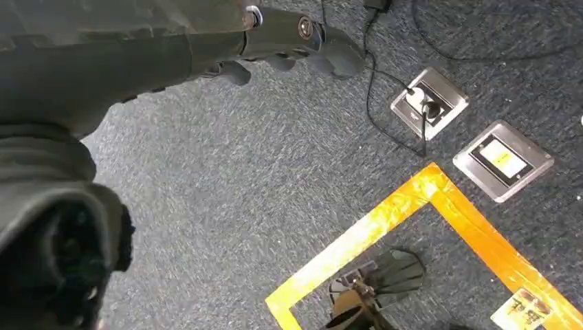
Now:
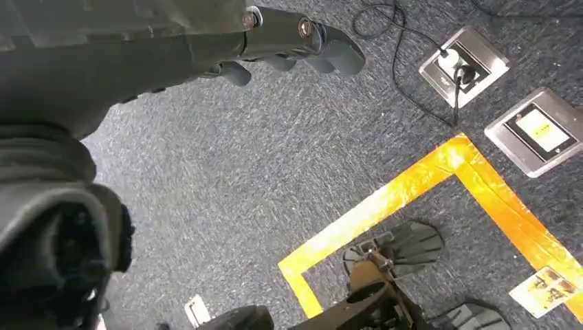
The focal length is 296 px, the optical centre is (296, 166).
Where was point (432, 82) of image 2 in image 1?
[402, 117]
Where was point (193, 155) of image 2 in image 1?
[179, 191]
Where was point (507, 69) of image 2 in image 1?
[466, 104]
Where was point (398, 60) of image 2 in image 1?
[371, 97]
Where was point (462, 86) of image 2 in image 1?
[429, 120]
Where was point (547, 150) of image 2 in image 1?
[509, 177]
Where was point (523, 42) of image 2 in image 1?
[478, 81]
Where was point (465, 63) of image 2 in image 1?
[430, 99]
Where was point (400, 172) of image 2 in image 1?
[379, 201]
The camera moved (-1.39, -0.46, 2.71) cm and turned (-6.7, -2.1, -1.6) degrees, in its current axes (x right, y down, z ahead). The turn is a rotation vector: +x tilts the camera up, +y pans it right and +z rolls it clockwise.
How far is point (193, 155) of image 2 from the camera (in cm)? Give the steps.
Same point in image 1: (179, 191)
Lens distortion: small
With the camera's turn undone = (179, 191) rotated by (6.7, 2.1, 1.6) degrees = (191, 153)
Disparity in x = 191 − 193 = -2 px, too small to triangulate
Depth ≈ 102.5 cm
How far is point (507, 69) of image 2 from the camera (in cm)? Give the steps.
Same point in image 1: (466, 104)
Lens distortion: small
With the camera's turn undone = (466, 104) rotated by (6.7, 2.1, 1.6) degrees = (489, 70)
Disparity in x = 489 − 507 = -18 px
Pixels from centre = 489 − 296 = 193 px
Depth = (focal length × move right − pixels from centre × move ahead) ÷ disparity = (296 × (-1.39) − 193 × 2.71) ÷ (-18) = (-411.44 − 523.03) ÷ (-18) = -934.47 ÷ (-18) = 51.9 cm
